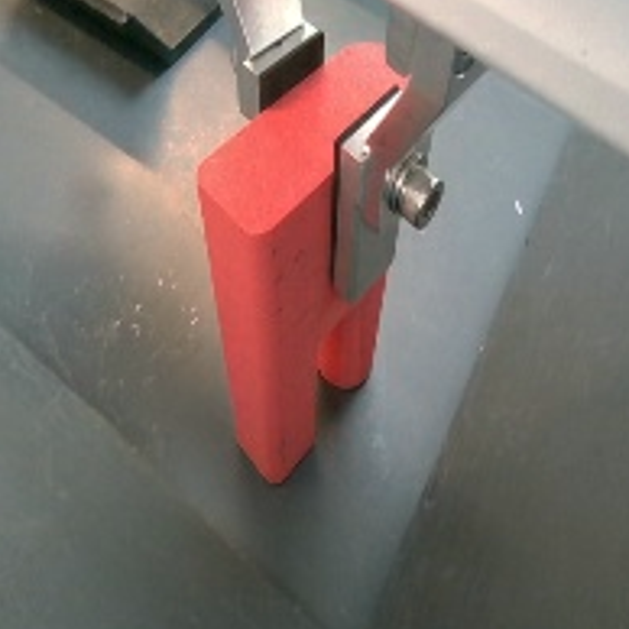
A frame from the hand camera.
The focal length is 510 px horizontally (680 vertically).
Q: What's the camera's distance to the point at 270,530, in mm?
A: 182 millimeters
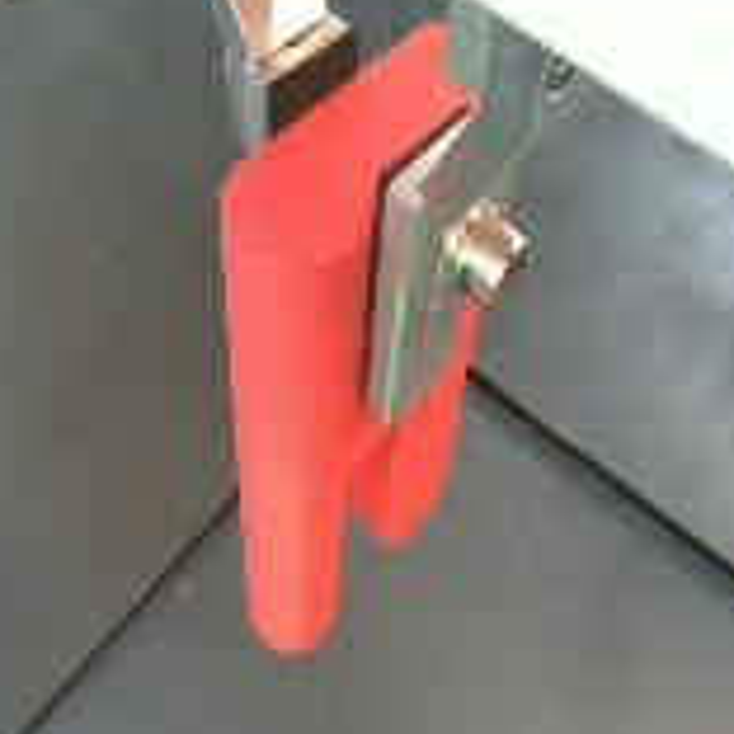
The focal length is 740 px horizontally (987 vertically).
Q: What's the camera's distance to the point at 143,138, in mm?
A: 362 millimeters
